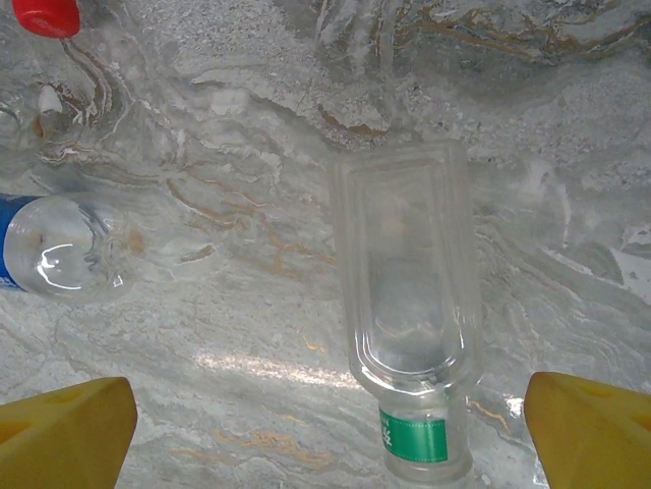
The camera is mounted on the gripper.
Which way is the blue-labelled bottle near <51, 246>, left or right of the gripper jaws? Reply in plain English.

For alignment with the blue-labelled bottle near <51, 246>, the direction of travel is left.

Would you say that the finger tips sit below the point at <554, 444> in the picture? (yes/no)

No.

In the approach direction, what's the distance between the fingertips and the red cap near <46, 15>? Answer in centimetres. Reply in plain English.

Measured along the approach axis, the fingertips are short of the red cap near <46, 15> by 17.4 cm.

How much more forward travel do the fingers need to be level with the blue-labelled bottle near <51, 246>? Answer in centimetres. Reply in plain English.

The gripper's remaining advance to be level with the blue-labelled bottle near <51, 246> is 12.9 cm.

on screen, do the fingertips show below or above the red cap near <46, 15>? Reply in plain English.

In the photo, the fingertips are below the red cap near <46, 15>.

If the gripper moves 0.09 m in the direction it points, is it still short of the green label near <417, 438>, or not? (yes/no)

no

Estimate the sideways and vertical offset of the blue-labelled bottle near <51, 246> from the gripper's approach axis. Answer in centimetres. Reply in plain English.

Aligning the claw with the blue-labelled bottle near <51, 246> in the gripper's frame takes 15.4 cm to the left and 2.2 cm down.

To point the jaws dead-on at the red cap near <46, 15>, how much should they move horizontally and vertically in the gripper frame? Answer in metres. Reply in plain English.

To center the red cap near <46, 15> on the tool axis, the gripper moves 0.150 m to the left and 0.093 m up.

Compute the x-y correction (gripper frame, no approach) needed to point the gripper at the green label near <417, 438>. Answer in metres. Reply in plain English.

In the tool frame, pointing the fingers straight at the green label near <417, 438> calls for a shift of 0.037 m to the right and 0.073 m down.

